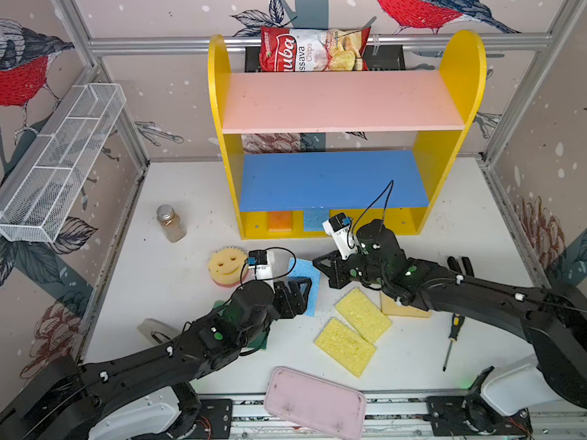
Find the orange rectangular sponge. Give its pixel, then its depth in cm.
(279, 221), 104.5 cm
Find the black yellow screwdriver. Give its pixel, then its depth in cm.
(456, 324), 85.4 cm
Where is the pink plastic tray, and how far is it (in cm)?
(291, 395), 75.2 cm
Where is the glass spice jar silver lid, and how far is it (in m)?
(174, 227), 0.983 m
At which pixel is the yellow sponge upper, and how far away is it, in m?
(357, 308), 0.888 m
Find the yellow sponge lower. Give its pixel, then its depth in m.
(349, 349), 0.827 m
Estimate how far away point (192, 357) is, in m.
0.554
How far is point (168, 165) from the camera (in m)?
1.243
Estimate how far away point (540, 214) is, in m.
1.018
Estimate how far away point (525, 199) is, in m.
1.090
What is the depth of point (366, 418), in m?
0.752
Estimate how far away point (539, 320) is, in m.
0.451
